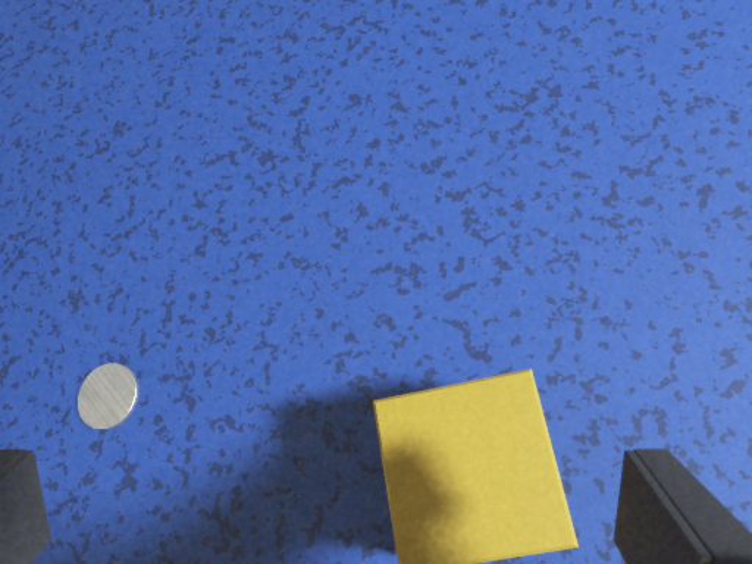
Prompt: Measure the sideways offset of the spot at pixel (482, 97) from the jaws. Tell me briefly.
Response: Around 4.6 centimeters to the right.

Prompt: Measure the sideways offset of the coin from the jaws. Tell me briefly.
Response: Around 9.2 centimeters to the left.

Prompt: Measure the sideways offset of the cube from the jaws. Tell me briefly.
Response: Around 3.1 centimeters to the right.

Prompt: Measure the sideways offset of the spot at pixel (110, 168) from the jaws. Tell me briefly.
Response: Around 11.0 centimeters to the left.

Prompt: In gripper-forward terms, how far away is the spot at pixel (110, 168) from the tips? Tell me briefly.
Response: 17.1 centimeters or so.

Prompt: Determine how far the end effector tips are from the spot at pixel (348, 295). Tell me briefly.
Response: My estimate: 11.4 centimeters.

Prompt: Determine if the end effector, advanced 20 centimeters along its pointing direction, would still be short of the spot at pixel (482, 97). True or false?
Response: False.

